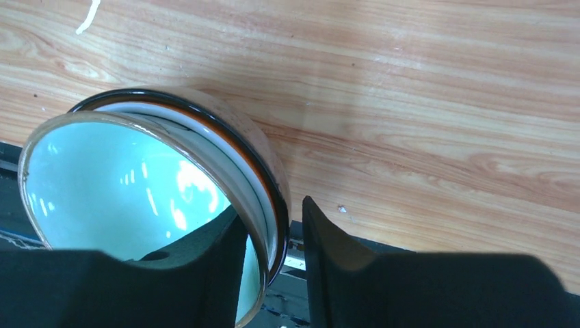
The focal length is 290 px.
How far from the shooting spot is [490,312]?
1.18 inches

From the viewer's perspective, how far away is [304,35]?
0.160 metres

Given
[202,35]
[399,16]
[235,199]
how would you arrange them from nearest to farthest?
[235,199] → [399,16] → [202,35]

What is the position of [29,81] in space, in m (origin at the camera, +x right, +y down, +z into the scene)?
(-0.182, -0.057, 0.206)

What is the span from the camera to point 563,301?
3.1 centimetres

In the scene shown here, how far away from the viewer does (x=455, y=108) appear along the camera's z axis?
6.34 inches

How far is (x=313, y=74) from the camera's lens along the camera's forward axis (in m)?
0.168

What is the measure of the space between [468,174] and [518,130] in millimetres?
34

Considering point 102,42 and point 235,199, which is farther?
point 102,42

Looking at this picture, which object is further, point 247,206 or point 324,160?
point 324,160

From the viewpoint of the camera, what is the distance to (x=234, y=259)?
10.7 centimetres

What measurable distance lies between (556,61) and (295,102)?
0.435ft

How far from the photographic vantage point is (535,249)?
0.187m

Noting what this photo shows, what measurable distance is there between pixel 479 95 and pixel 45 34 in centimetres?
26.5

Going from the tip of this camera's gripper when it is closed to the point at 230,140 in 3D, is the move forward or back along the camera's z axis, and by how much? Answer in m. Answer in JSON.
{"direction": "back", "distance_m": 0.035}

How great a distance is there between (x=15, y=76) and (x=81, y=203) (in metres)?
0.136

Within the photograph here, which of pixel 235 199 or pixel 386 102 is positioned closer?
pixel 235 199

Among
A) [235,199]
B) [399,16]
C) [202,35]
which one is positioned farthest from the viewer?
[202,35]

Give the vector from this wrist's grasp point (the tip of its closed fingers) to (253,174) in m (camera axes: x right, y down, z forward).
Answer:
(-0.007, -0.015, -0.035)

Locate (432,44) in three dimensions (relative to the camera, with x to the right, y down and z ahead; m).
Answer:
(0.075, -0.061, 0.151)

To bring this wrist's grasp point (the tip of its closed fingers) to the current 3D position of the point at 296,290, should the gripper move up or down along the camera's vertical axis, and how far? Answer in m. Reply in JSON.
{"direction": "down", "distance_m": 0.086}

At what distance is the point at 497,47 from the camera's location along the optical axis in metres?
0.146

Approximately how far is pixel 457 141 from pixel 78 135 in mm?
191

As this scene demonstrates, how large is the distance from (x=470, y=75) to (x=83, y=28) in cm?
22.9

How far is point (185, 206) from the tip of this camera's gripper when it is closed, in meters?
0.055

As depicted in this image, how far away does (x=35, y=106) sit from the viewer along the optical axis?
21.4 centimetres

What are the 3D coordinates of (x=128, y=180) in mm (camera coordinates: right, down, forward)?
(-84, 10, 155)
